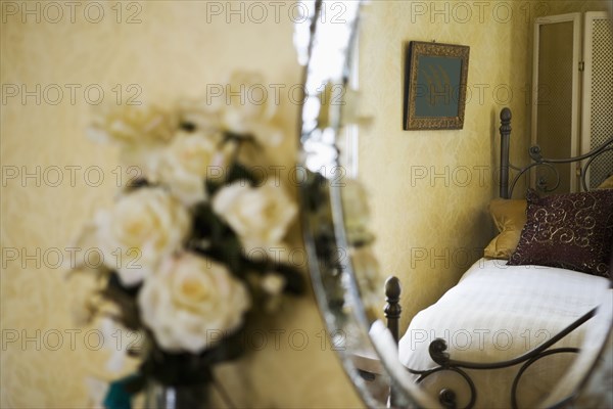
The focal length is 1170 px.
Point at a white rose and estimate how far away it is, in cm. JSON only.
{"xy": [191, 303], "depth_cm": 102.9}
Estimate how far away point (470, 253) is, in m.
1.078
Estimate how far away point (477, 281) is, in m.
1.067
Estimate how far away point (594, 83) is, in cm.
106.1
